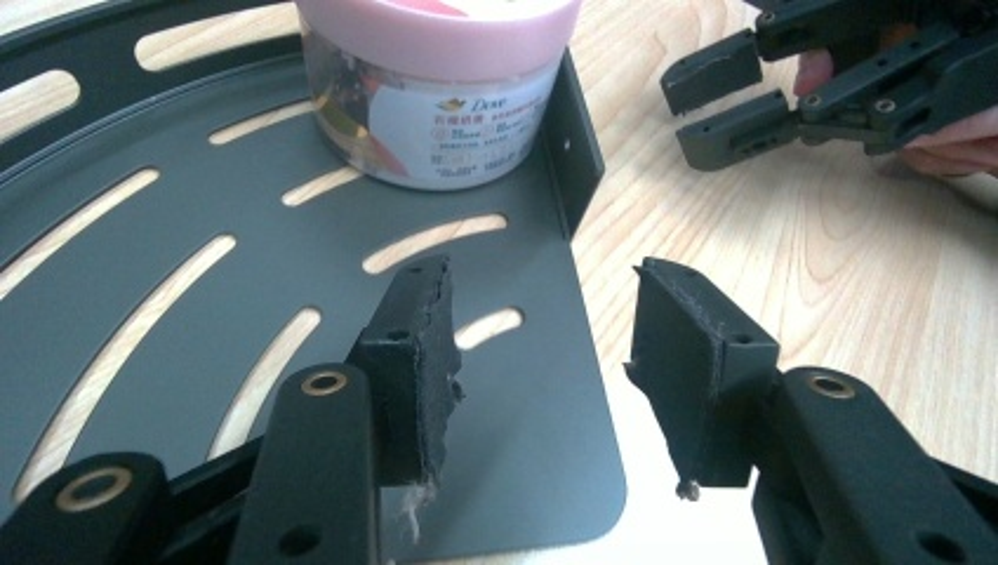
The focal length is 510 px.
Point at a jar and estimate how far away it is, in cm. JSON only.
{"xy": [431, 69], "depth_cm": 14.7}
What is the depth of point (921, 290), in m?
0.22
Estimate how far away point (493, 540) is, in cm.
13.5
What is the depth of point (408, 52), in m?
0.14
